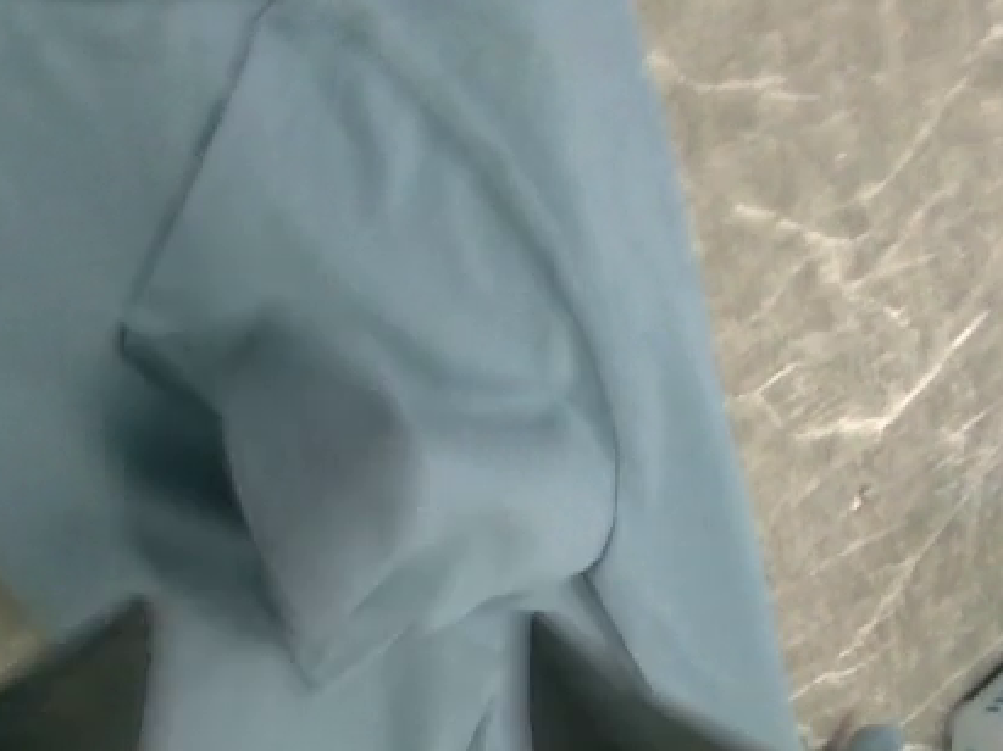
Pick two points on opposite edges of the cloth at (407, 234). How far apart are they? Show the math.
True size: about 26.2 cm
Opposite edges: (5, 583), (636, 37)
Size in the image = sqrt((636 - 5)^2 + (583 - 37)^2) = 834 px
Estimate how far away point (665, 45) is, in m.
0.32
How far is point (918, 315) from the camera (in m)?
0.47
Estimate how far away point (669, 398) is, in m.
0.37
